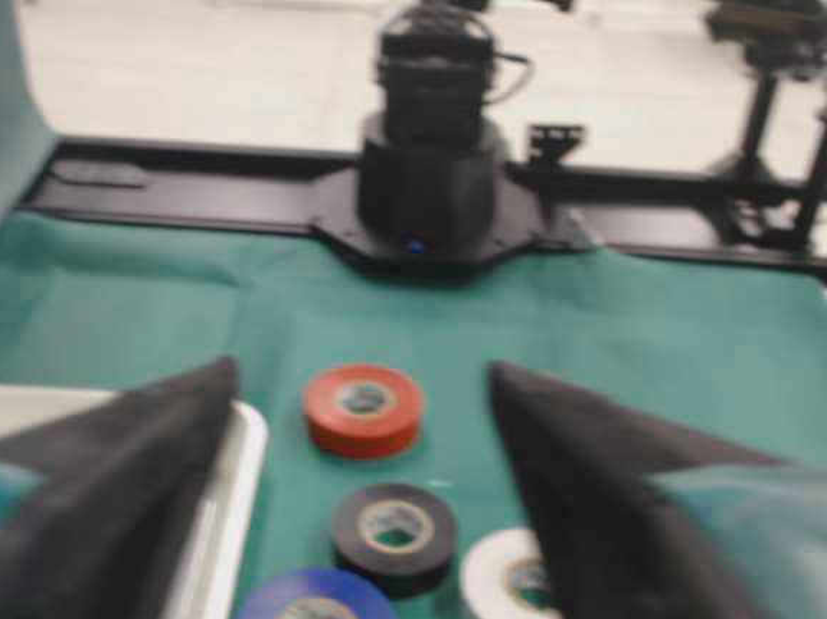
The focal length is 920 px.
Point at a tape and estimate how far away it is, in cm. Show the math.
Position in the image: (306, 603)
Opposite edges: (239, 611), (392, 611)
Span in the image = 392 − 239 = 153 px
True span ≈ 7.3 cm
Depth = focal length × true span / span in the image = 920 × 7.3 / 153 = 43.9 cm
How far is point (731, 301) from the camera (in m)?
0.745
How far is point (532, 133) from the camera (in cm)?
93.6
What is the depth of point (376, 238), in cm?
78.2
